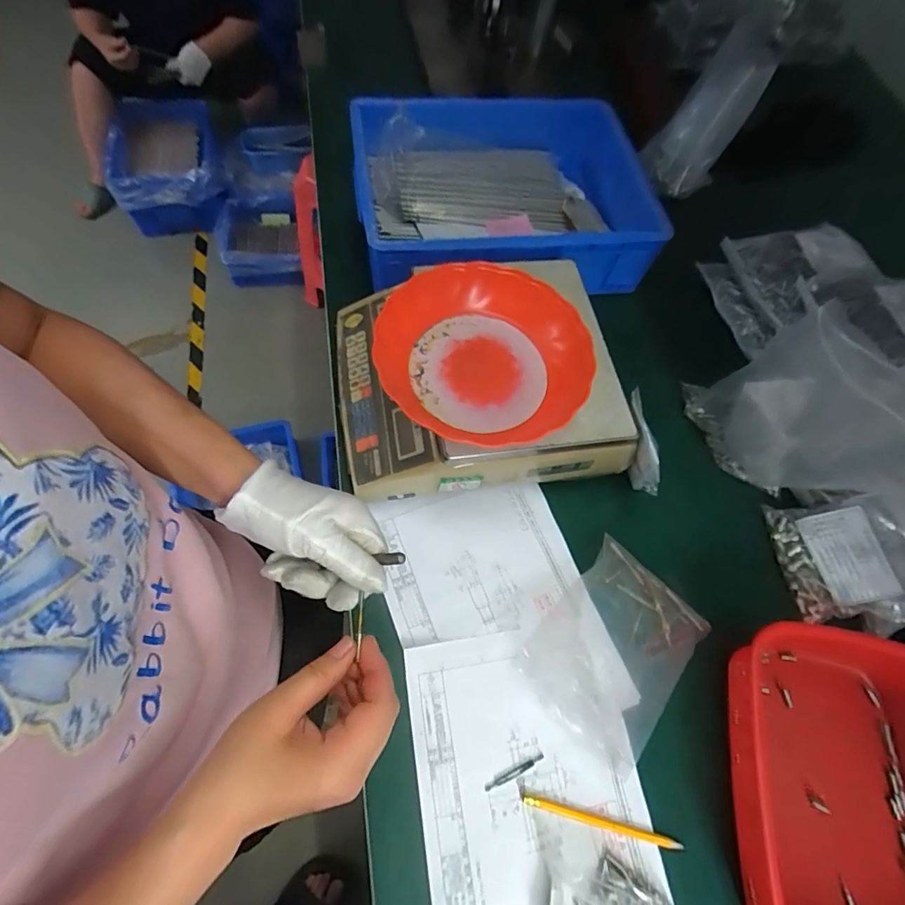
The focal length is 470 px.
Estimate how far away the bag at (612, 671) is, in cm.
49.3
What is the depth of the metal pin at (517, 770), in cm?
44.8
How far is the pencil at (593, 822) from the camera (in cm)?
43.3
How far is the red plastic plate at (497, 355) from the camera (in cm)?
48.4
